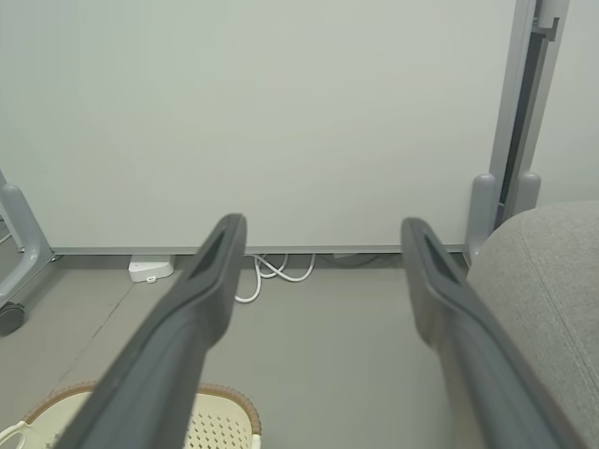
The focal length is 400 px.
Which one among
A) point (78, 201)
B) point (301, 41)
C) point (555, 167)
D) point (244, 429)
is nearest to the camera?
point (244, 429)

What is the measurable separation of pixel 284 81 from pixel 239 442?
1.737ft

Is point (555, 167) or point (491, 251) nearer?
point (491, 251)

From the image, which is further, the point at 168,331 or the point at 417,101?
the point at 417,101

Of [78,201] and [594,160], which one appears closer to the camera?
[594,160]

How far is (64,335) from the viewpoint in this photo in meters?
0.802

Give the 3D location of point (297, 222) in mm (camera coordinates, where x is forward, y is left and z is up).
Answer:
(802, 4, 4)

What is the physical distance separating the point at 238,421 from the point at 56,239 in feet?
2.175

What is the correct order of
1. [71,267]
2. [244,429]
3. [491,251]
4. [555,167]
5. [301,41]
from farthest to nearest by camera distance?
[71,267]
[555,167]
[301,41]
[244,429]
[491,251]

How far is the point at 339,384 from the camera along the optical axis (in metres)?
0.650

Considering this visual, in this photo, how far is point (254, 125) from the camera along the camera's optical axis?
693mm

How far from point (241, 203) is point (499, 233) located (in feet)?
1.620

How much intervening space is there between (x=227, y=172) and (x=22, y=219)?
1.562ft

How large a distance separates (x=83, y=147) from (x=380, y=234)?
0.598 m

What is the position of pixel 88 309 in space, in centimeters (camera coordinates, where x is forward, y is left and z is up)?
(85.6, 44.3, -17.7)

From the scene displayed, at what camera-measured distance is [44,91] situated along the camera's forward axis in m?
0.707

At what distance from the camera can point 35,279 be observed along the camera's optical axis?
95.5 cm

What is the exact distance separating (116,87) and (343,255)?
0.565 m

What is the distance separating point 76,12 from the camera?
24.49 inches

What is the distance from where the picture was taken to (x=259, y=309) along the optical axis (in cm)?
80.4

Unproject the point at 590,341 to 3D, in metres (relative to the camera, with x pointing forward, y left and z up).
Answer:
(0.271, -0.211, -0.086)

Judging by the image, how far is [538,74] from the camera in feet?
1.918

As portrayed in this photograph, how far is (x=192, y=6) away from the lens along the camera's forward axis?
596 mm
